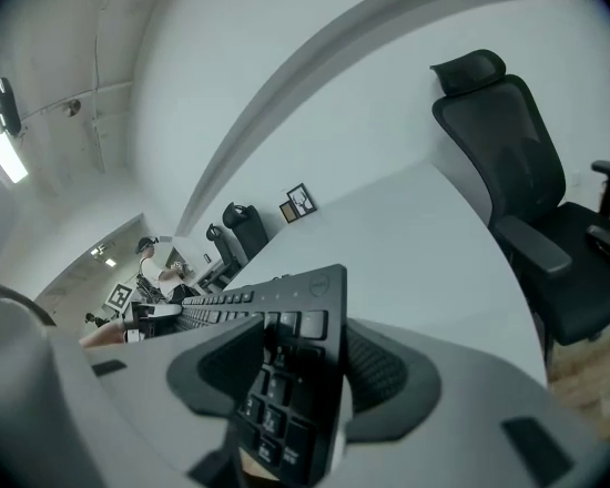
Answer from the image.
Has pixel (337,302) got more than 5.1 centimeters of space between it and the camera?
yes
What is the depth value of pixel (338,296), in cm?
approx. 9.2 centimeters
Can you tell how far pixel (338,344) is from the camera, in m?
approx. 0.079 meters
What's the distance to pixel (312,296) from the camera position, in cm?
approx. 10.1 centimeters
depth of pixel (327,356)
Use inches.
approx. 3.1 inches
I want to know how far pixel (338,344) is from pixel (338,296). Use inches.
approx. 1.0 inches
